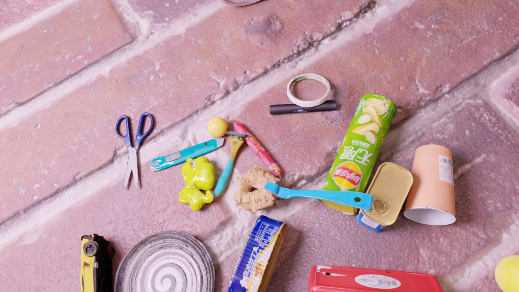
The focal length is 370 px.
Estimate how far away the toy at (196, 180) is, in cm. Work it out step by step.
Edge pixels: (199, 156), (194, 210)
Real size across the line of sight ~ 10.2 cm
Apparent size = sqrt((199 - 194)**2 + (210 - 156)**2) = 54 px
Distance from the camera = focal length * real size / apparent size = 370 * 10.2 / 54 = 69.9 cm
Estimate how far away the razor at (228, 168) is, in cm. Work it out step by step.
Edge pixels: (237, 136), (214, 195)
Real size across the line of sight ~ 12.1 cm
Apparent size = sqrt((237 - 214)**2 + (195 - 136)**2) = 63 px
Distance from the camera = focal length * real size / apparent size = 370 * 12.1 / 63 = 71.1 cm
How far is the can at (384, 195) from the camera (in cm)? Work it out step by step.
Edge pixels: (399, 166), (370, 230)
Real size across the line of sight ~ 11.8 cm
Apparent size = sqrt((399 - 370)**2 + (230 - 166)**2) = 70 px
Distance from the camera = focal length * real size / apparent size = 370 * 11.8 / 70 = 62.4 cm
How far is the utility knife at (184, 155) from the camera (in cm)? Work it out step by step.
Edge pixels: (148, 167), (224, 140)
Real size across the line of sight ~ 16.0 cm
Apparent size = sqrt((224 - 148)**2 + (167 - 140)**2) = 81 px
Distance from the camera = focal length * real size / apparent size = 370 * 16.0 / 81 = 73.1 cm
